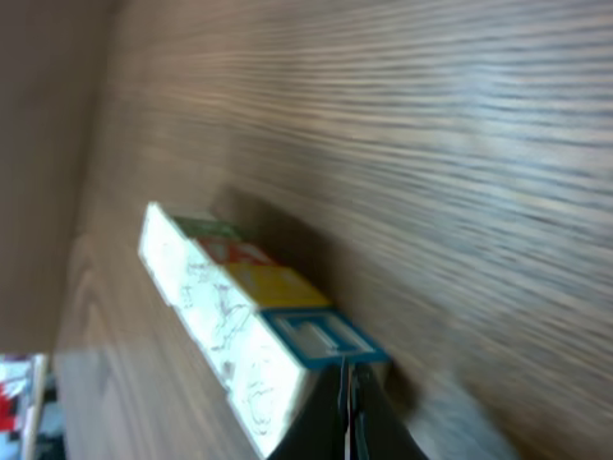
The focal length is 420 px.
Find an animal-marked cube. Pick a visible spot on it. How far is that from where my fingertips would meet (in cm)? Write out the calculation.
Where the fingertips would meet: at (347, 381), depth ≈ 9.5 cm
Animal-marked cube: at (296, 340), depth ≈ 11.1 cm
Forward = object depth − fingertip depth = 11.1 − 9.5 = 1.6 cm
Right of the fingertips ≈ -1.4 cm
Down from the fingertips ≈ -0.5 cm
Distance = √(forward² + right² + down²) = √(1.6² + (-1.4)² + (-0.5)²) = 2.2 cm
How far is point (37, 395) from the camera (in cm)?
139.2
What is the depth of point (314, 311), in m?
0.130
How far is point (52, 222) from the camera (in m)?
0.586
